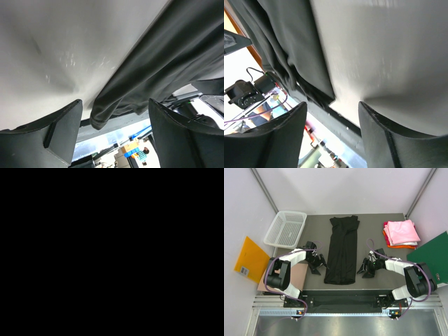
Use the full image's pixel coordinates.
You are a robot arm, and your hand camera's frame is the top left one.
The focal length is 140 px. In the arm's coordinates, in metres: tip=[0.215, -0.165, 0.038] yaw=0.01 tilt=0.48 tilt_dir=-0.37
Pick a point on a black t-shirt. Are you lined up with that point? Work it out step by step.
Black t-shirt: pixel (157, 66)
Where the gripper would land: (104, 82)
Offset right in the picture: about 0.058 m
Offset up in the picture: about 0.017 m
Picture right, in the arm's axes = (cos(yaw), sin(yaw)) = (cos(0.01), sin(0.01)) = (1.000, 0.010)
Picture up, in the arm's axes = (-sin(yaw), cos(yaw)) = (-0.010, 1.000)
Move = offset right * picture right + offset up * picture up = 0.058 * (1.000, 0.010) + 0.017 * (-0.010, 1.000) = (0.058, 0.018) m
New position = tip + move = (0.215, -0.165) + (0.058, 0.018) = (0.273, -0.147) m
Length of the move = sqrt(0.058^2 + 0.018^2) = 0.061 m
Lined up (within 0.02 m)? 0.061 >= 0.02, so no
